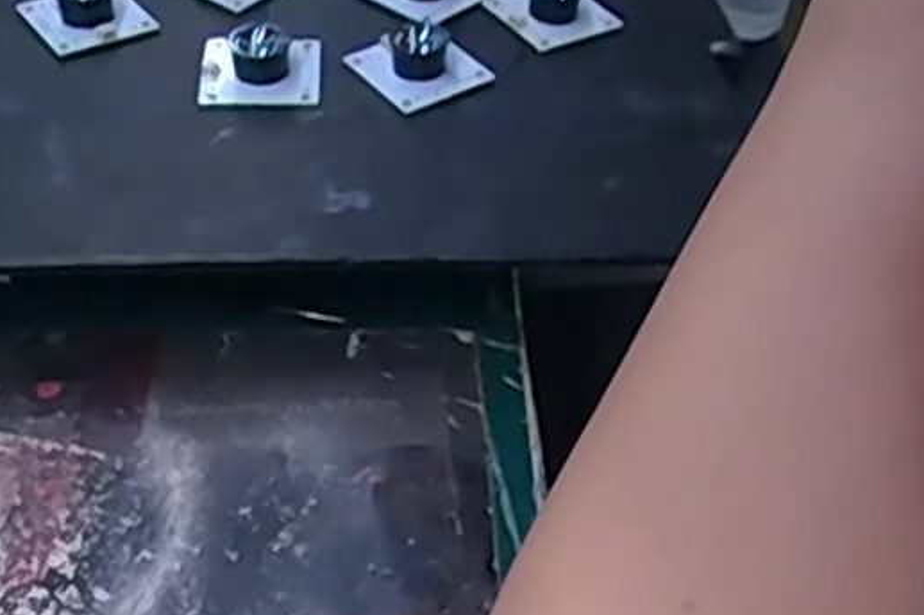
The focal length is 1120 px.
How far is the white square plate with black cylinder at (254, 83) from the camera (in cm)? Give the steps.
Endpoints: (200, 65), (321, 65)
True size ~ 4.5 cm
Apparent size = 321 - 200 = 121 px
Depth = focal length * true size / apparent size = 1120 * 4.5 / 121 = 41.7 cm
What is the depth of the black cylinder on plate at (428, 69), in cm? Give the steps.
Endpoints: (343, 59), (494, 78)
True size ~ 5.8 cm
Apparent size = sqrt((494 - 343)**2 + (78 - 59)**2) = 152 px
Depth = focal length * true size / apparent size = 1120 * 5.8 / 152 = 42.7 cm
